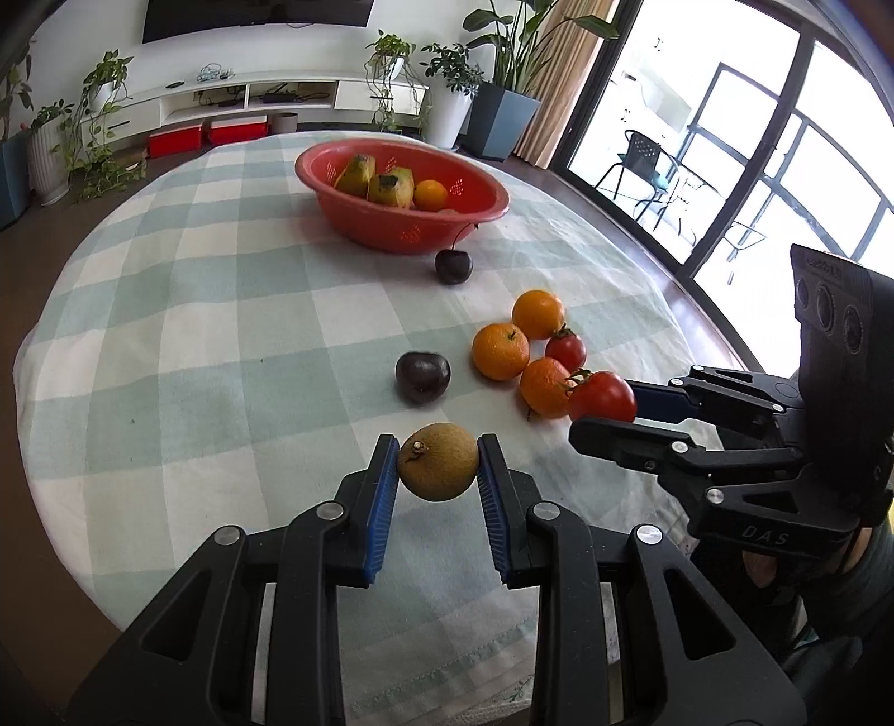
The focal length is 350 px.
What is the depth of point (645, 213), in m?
2.250
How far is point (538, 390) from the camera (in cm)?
19.4
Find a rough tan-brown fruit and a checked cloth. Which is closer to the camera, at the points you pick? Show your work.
Rough tan-brown fruit: at (437, 462), depth ≈ 10.6 cm
Checked cloth: at (223, 347), depth ≈ 17.8 cm
Comparison: 10.6 < 17.8
Closer: rough tan-brown fruit
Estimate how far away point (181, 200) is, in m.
0.257
